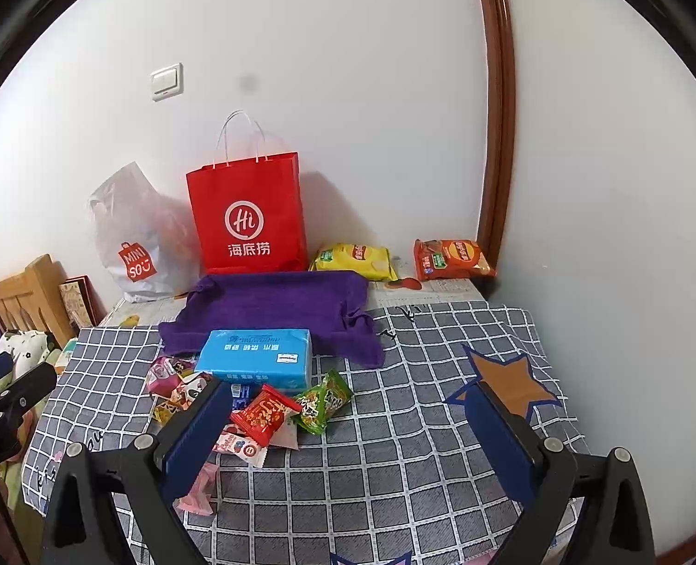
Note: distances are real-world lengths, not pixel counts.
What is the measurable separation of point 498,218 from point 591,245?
1.024 feet

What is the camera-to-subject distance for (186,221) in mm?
638

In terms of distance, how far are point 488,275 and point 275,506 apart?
641mm

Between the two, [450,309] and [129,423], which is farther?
[450,309]

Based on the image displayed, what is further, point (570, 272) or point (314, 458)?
point (570, 272)

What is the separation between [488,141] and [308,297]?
58.2cm

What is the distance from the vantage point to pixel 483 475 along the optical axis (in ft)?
0.793

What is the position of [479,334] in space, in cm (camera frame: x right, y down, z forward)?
(23.3, 8.9, 46.2)

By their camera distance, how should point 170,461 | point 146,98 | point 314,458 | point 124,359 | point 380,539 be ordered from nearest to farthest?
1. point 170,461
2. point 380,539
3. point 314,458
4. point 124,359
5. point 146,98

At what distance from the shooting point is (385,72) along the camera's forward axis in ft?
1.688

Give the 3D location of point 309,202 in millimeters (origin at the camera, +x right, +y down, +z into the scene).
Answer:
(-91, -192, 656)

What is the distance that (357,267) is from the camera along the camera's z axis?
612 mm

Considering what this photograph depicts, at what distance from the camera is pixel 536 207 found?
505 millimetres

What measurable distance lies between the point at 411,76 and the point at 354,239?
1.423ft

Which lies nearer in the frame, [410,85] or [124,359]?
[124,359]

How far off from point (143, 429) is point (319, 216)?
57.5 centimetres

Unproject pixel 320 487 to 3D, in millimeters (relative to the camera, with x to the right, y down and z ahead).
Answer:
(-30, 218, 246)

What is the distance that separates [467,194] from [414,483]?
2.167 ft

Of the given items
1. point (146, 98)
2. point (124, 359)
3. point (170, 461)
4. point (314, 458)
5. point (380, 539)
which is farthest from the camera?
point (146, 98)

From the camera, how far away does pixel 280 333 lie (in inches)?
15.20

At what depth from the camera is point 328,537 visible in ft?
0.650

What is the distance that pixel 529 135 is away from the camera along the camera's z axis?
47.9 cm

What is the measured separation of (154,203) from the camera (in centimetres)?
48.9
